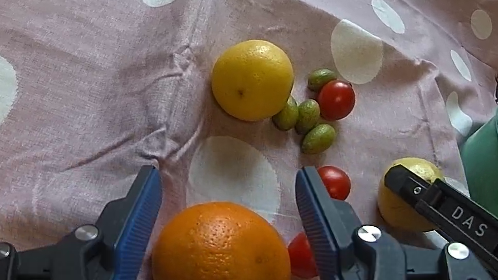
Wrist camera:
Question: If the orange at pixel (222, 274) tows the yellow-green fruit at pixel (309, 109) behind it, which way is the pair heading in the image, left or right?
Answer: left

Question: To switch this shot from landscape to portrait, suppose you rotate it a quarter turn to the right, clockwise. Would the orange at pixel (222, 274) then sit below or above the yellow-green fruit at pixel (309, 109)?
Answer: above

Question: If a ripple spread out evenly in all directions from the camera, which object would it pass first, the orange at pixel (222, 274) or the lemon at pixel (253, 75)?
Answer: the orange

